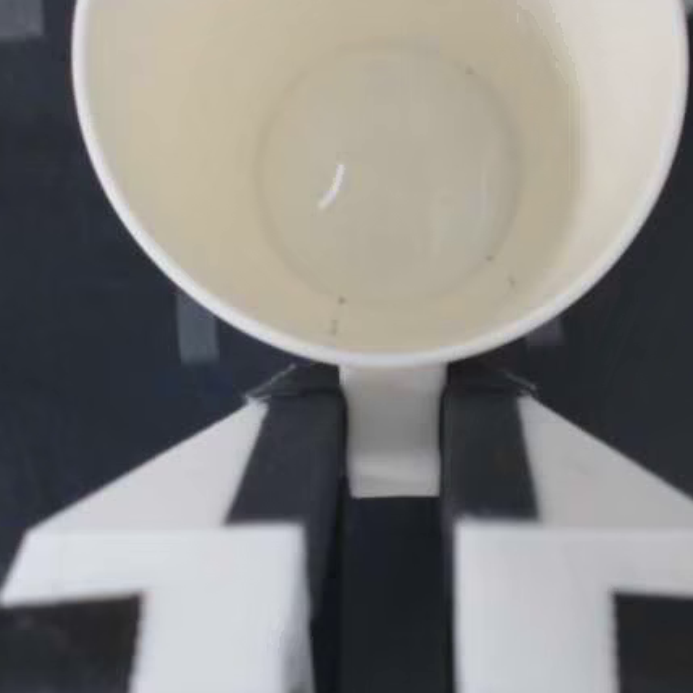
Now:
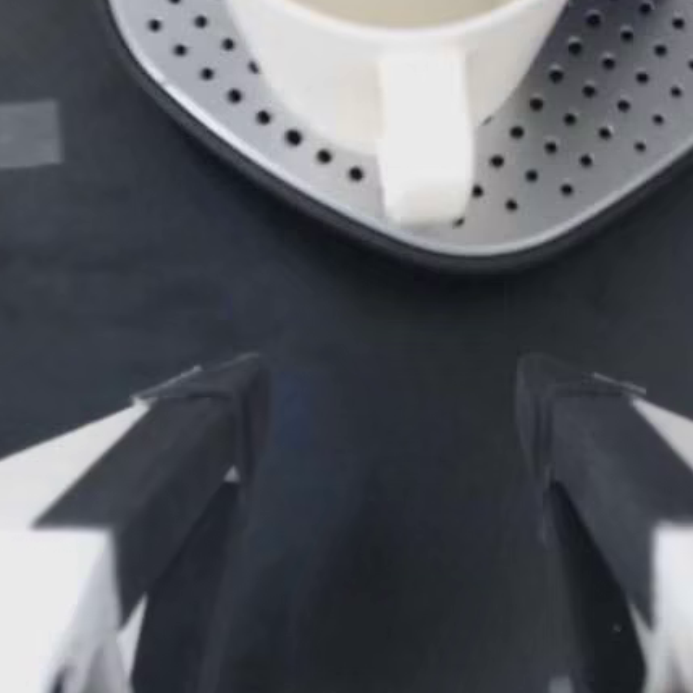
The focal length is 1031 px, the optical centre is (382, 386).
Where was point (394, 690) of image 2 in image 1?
[387, 586]
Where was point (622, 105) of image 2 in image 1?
out of view
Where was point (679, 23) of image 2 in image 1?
out of view
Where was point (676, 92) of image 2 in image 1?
out of view
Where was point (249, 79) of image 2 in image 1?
out of view
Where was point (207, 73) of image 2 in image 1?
out of view
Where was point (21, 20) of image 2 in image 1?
out of view
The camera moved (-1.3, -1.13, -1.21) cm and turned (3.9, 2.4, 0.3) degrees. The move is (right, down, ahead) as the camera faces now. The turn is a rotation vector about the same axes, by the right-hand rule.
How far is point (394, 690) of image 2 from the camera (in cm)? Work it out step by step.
In image 1: (387, 586)
Lens distortion: small
Corrected for the turn = (387, 586) rotated by (-3.9, -2.4, -0.3) degrees = (345, 660)
Parallax in x = 345 − 394 = -49 px
Pixels from centre = 345 − 382 = -37 px
Depth = (focal length × move right − pixels from centre × move ahead) ÷ parallax = (1031 × (-1.3) − (-37) × (-1.21)) ÷ (-49) = (-1340.3 − 44.77) ÷ (-49) = -1385.07 ÷ (-49) = 28.3 cm
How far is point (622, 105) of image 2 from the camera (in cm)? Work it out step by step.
In image 1: out of view, so can't triangulate
Estimated depth ≈ 26.2 cm
